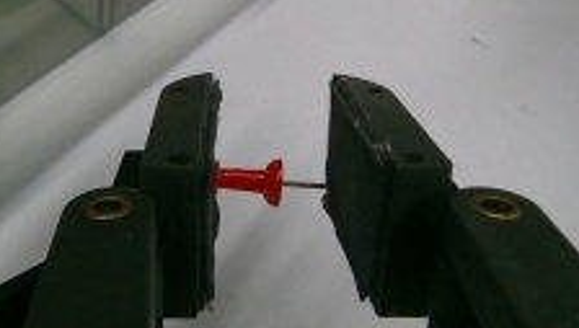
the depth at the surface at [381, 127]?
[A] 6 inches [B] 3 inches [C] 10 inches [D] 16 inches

B

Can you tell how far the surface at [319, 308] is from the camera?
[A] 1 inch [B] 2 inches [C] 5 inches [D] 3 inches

C

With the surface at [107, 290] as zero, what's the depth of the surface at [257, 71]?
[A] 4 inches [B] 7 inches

A

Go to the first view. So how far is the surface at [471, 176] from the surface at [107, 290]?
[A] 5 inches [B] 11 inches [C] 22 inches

A

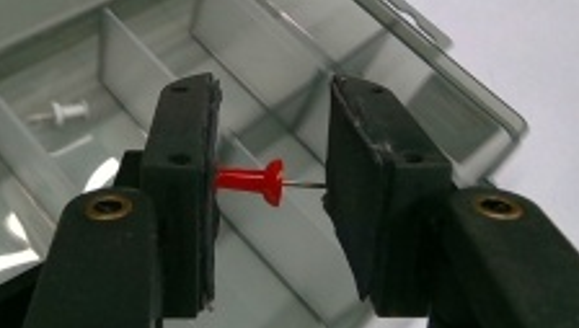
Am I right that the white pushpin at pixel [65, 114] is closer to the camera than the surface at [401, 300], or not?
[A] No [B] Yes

A

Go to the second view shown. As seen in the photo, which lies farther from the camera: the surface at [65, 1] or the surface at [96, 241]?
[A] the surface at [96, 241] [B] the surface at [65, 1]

B

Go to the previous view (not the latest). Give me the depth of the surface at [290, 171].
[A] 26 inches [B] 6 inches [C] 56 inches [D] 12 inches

B

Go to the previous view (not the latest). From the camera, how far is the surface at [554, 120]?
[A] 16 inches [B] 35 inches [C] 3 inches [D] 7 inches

D

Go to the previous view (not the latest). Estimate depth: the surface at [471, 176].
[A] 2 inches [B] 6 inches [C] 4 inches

B

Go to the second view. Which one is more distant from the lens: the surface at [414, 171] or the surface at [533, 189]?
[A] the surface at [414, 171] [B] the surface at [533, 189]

B

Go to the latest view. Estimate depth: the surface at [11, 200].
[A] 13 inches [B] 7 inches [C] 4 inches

B

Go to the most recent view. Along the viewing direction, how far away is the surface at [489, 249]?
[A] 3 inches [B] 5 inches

A

